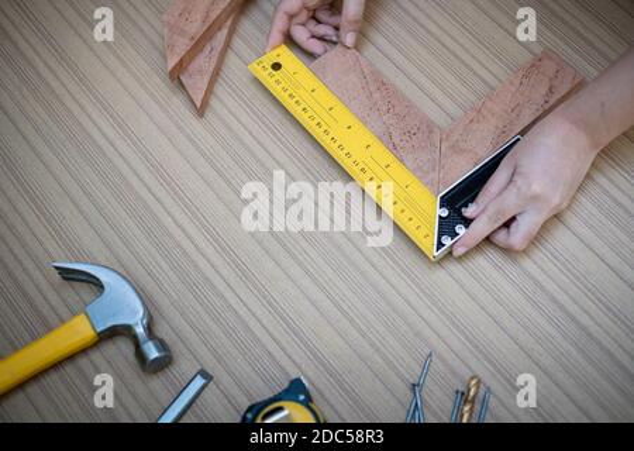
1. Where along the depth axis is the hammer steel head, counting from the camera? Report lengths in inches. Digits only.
32.4
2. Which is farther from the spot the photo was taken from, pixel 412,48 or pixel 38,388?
pixel 412,48
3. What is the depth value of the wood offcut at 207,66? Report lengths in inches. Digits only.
37.2
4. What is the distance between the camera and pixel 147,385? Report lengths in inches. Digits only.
32.4
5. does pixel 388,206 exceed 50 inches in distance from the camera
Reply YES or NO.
NO
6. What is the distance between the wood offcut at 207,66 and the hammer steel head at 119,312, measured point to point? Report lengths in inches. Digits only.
11.2
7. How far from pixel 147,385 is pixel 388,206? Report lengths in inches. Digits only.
11.3
